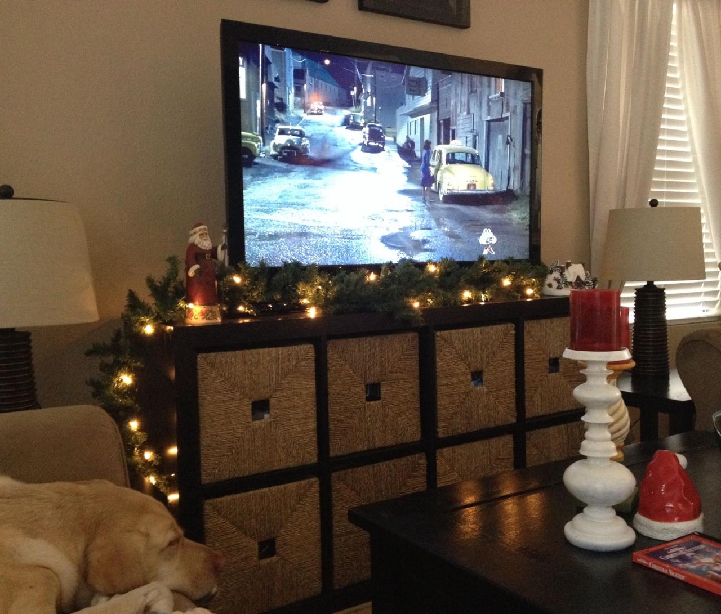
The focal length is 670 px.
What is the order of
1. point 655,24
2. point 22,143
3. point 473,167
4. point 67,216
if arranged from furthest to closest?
1. point 655,24
2. point 473,167
3. point 22,143
4. point 67,216

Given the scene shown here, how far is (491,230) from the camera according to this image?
2.63 metres

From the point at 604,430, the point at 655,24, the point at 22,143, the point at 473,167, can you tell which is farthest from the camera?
the point at 655,24

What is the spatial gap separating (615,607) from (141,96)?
201cm

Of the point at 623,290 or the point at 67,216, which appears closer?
the point at 67,216

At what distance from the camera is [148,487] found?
6.41 ft

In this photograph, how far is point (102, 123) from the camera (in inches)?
84.9

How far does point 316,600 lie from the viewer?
75.8 inches

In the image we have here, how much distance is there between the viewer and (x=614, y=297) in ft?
3.44

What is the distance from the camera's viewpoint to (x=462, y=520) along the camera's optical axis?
1.25 meters

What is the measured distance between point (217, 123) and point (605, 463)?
5.89ft

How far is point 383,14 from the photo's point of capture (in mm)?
2650

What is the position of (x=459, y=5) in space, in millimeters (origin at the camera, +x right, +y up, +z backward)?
(417, 1272, -2816)

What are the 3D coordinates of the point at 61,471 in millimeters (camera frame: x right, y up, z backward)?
(-502, -277, -1122)

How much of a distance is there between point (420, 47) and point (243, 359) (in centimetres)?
164

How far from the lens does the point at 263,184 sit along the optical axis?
6.91ft

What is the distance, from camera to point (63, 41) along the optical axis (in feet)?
6.82

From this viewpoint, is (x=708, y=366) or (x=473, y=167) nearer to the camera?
(x=708, y=366)

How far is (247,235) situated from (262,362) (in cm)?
45

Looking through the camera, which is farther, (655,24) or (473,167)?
(655,24)

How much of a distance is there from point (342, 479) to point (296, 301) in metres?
0.55

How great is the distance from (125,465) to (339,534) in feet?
3.05

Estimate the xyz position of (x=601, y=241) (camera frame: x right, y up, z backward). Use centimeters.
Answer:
(115, 31, -318)
